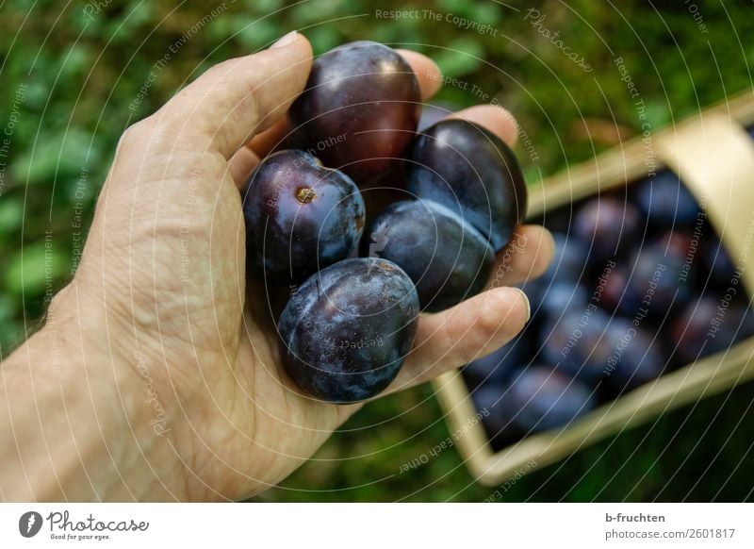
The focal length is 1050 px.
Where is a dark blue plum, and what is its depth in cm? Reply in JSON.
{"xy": [350, 329], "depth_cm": 26.3}
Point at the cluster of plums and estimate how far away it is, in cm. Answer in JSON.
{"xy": [373, 220], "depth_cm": 29.4}
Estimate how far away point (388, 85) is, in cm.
28.8
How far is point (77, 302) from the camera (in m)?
0.28
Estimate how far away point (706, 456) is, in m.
0.35
